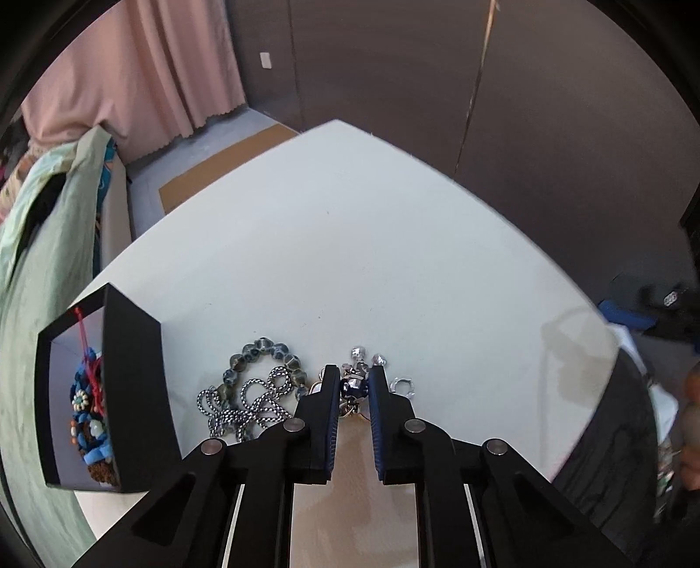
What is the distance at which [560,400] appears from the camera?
0.120 metres

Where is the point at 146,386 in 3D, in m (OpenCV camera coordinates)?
(-0.117, 0.047, 0.115)

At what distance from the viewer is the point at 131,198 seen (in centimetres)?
92.0

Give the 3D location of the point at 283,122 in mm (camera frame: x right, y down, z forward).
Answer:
(-328, -870, 1048)

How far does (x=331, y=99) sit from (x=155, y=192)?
88.1cm

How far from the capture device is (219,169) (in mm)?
929

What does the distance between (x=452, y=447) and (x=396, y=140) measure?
76.0 centimetres

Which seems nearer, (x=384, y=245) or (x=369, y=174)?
(x=384, y=245)

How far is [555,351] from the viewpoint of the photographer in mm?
134

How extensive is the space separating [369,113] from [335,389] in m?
0.792

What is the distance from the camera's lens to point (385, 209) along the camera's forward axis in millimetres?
189

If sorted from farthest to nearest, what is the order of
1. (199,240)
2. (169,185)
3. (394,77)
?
(169,185), (394,77), (199,240)

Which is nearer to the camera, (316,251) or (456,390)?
(456,390)

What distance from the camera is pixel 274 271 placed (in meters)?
0.170

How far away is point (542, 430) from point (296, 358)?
149 millimetres

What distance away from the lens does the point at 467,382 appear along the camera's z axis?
0.437 ft

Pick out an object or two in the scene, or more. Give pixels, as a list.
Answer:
- beaded bracelet [263,358]

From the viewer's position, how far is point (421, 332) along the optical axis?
5.82 inches
